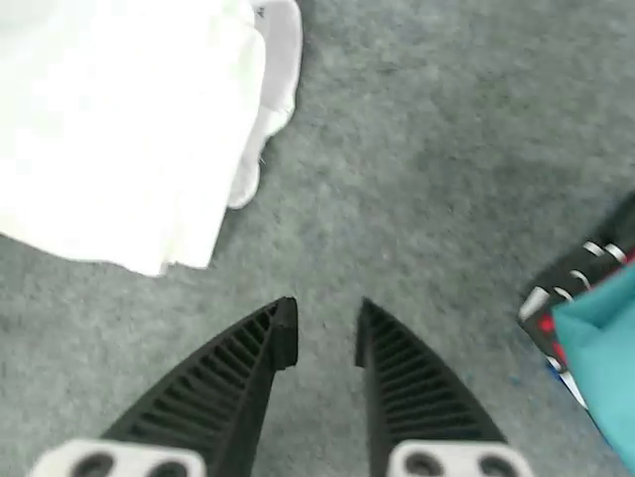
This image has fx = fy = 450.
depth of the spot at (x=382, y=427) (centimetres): 8.5
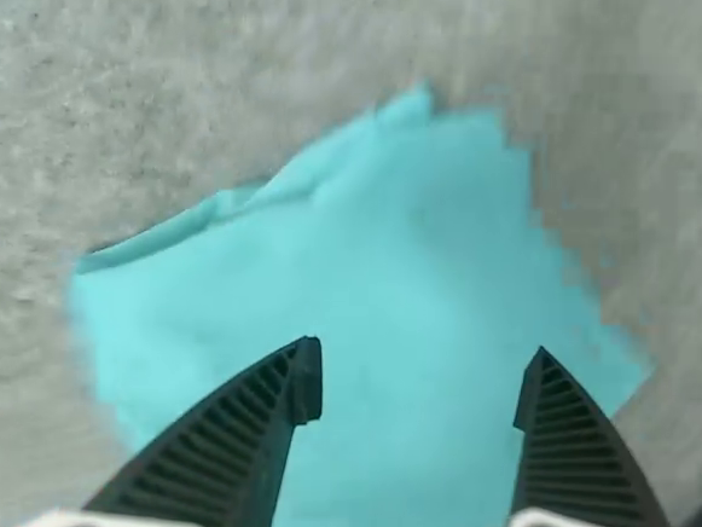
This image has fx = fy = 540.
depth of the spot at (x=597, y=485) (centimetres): 8.4
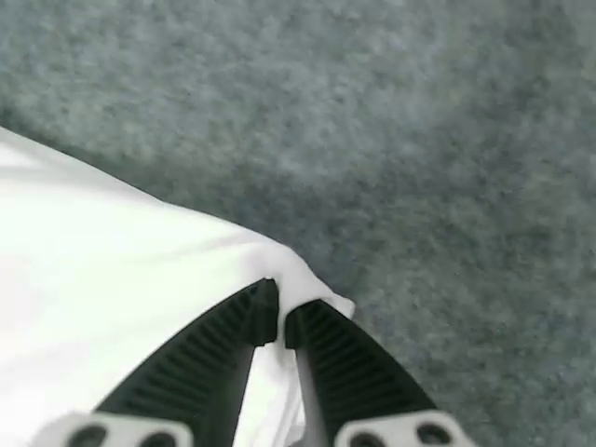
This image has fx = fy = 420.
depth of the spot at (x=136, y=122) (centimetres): 15.4
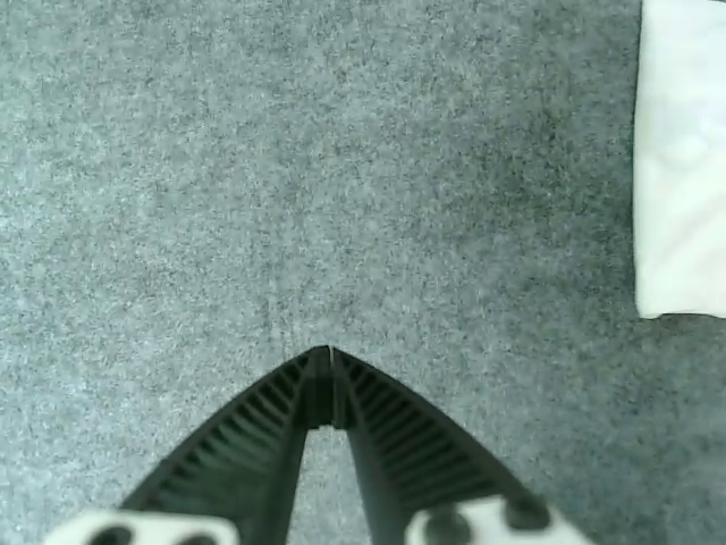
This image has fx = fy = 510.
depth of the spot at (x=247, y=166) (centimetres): 26.8
